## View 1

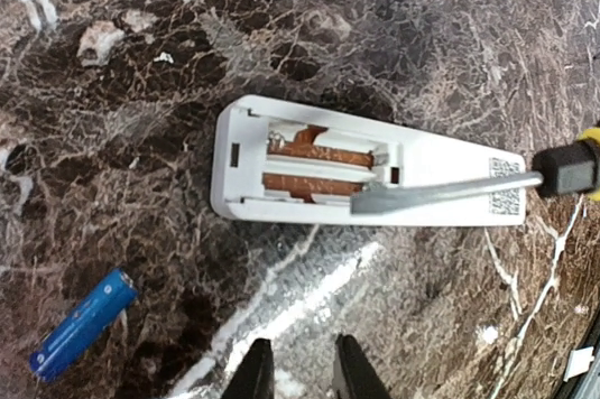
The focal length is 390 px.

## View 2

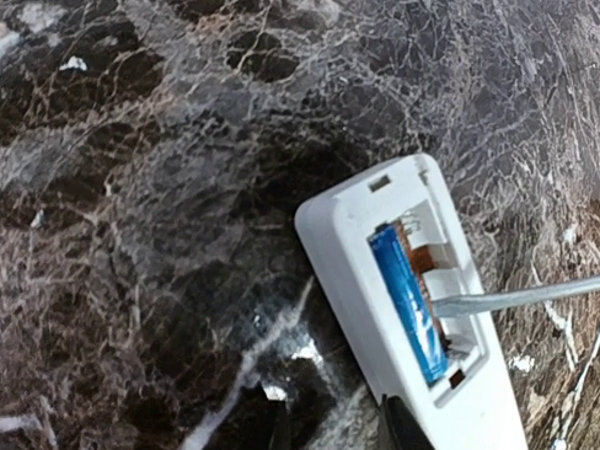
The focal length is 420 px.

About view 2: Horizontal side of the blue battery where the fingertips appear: left
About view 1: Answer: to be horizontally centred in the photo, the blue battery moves right.
